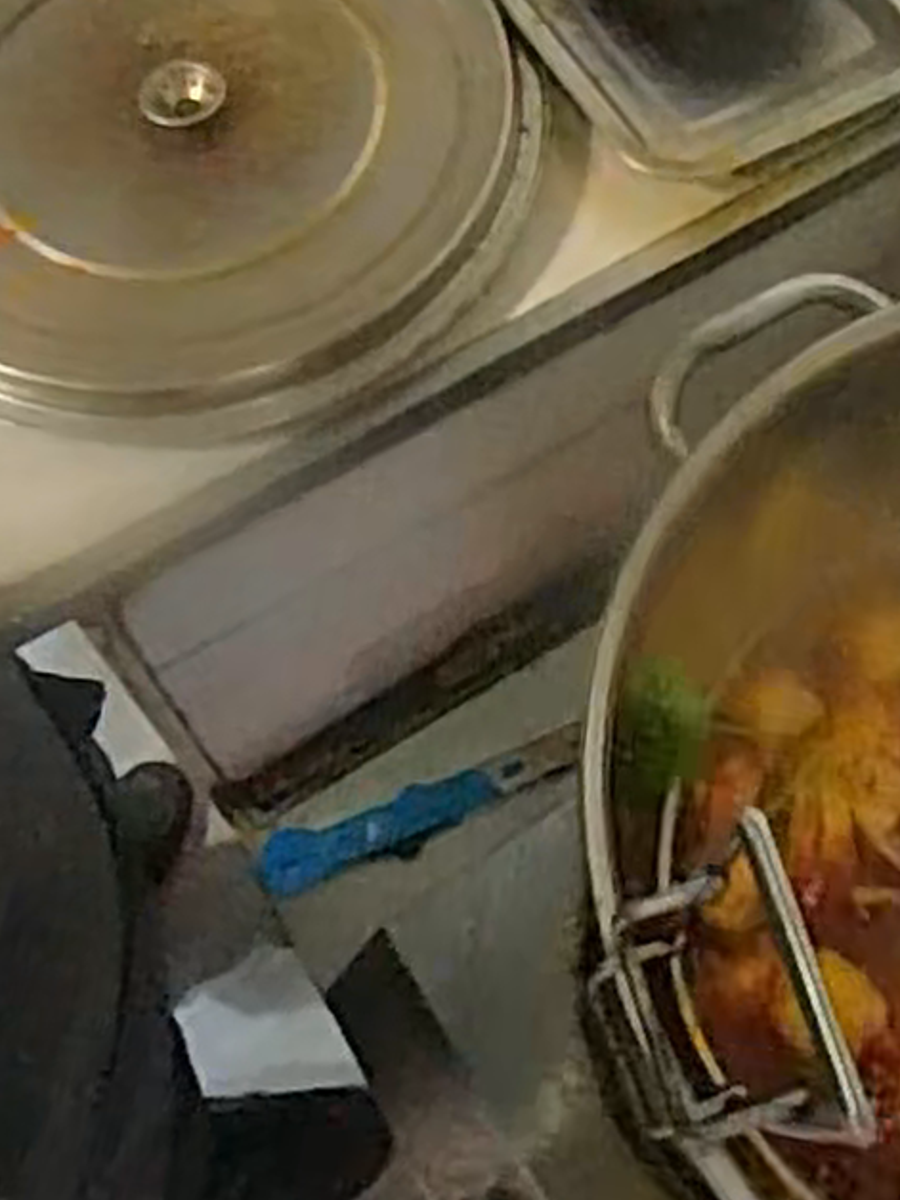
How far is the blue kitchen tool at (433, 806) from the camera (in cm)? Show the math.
Edge pixels: (255, 875), (574, 760)
Physical span across the line of sight ≈ 22.7 cm
Apparent span = √((574 − 255)² + (875 − 760)²) = 339 px
Focal length ≈ 1460 px
Depth = focal length × physical span / apparent span = 1460 × 22.7 / 339 = 97.8 cm
